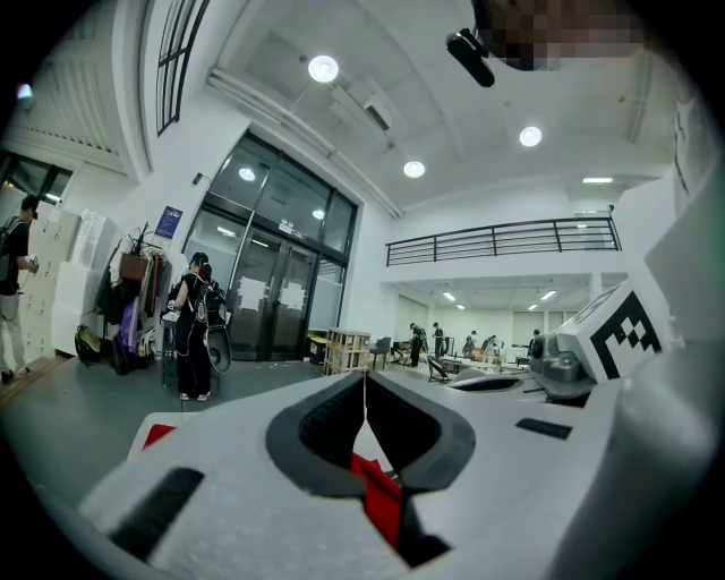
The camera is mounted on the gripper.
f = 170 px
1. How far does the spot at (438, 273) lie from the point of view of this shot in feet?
13.1
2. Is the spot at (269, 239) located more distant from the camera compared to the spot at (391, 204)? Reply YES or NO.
NO
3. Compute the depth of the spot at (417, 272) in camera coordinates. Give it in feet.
14.3
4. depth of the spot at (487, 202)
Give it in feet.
11.8
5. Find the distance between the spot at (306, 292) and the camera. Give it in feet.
11.9
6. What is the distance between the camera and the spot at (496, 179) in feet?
10.8
